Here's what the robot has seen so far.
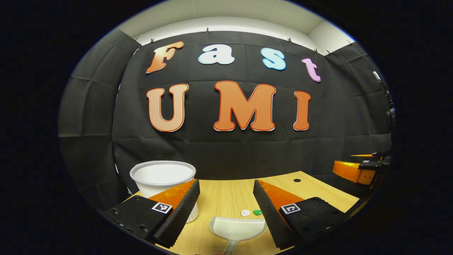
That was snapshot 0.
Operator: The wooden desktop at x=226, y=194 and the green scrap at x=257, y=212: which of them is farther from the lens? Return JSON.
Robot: {"estimate": "wooden desktop"}
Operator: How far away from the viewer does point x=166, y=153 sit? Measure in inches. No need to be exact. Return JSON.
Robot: {"estimate_in": 21}
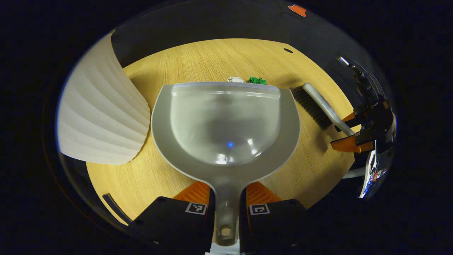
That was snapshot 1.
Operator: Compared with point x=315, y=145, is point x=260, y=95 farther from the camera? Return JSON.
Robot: {"estimate": false}
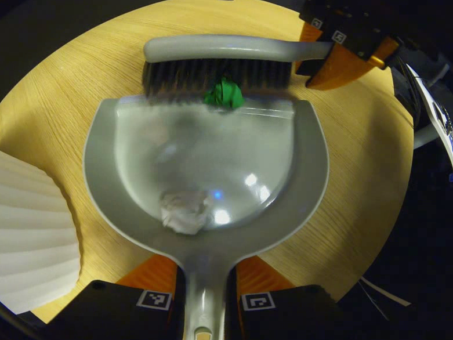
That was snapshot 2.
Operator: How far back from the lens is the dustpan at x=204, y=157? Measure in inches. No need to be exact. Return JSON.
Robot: {"estimate_in": 6}
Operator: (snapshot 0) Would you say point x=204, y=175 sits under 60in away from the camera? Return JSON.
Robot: {"estimate": true}
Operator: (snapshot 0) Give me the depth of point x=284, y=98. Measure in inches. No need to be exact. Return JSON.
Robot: {"estimate_in": 21}
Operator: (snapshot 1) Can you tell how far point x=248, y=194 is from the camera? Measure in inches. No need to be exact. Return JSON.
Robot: {"estimate_in": 4}
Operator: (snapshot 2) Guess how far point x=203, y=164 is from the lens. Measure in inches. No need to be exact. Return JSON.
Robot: {"estimate_in": 6}
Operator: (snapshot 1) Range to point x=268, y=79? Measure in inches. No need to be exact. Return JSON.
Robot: {"estimate_in": 9}
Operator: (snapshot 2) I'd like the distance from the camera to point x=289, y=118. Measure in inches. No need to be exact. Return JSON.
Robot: {"estimate_in": 6}
